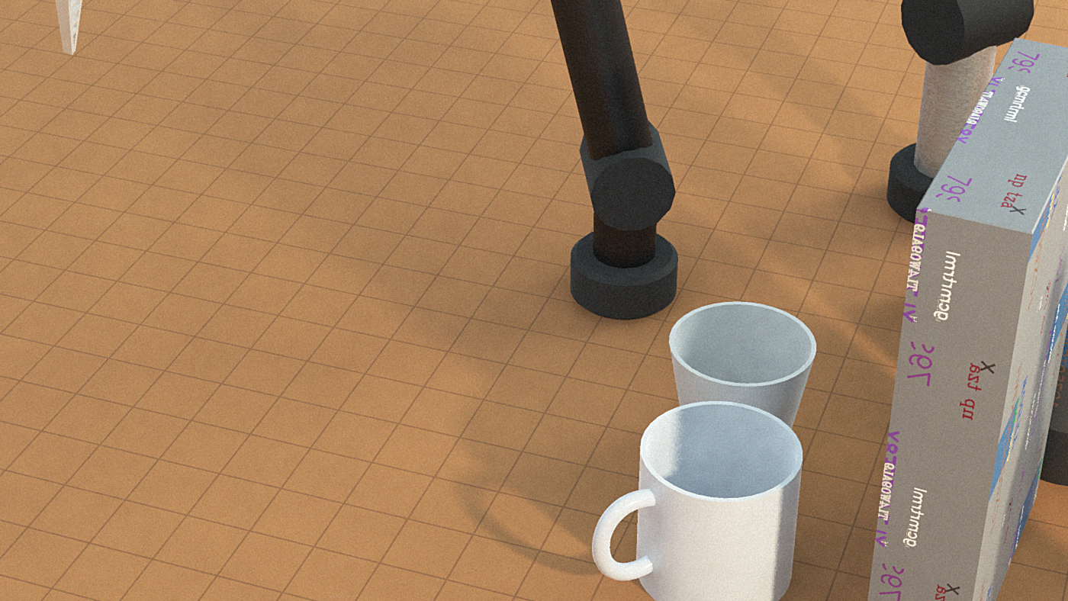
i need the depth for the cup at pixel <742, 357>
Reply in plain English. -> Maybe 1269 mm.
Report the depth value at point <707, 479>. Reply in plain English. -> The camera is 1184 mm from point <707, 479>.
Give the 3D distance separating the mug at pixel <707, 529> and the cup at pixel <742, 357>. Reply in plain English. -> Roughly 202 mm.
What's the z-distance of the mug at pixel <707, 529> from the camera? Reply in plain English. -> I'd say 1093 mm.
